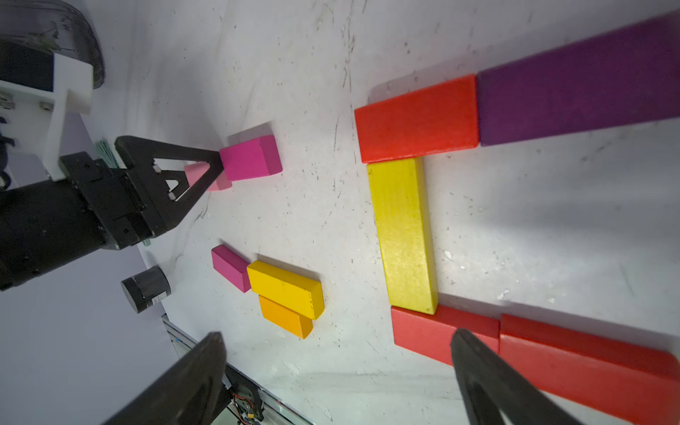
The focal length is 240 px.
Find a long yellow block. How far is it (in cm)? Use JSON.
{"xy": [403, 235], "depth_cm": 13.9}
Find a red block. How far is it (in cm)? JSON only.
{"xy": [418, 118], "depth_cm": 11.5}
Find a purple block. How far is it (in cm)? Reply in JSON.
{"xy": [577, 80], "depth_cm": 8.3}
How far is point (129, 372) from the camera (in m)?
0.607
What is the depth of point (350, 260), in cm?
18.8
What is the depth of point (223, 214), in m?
0.278
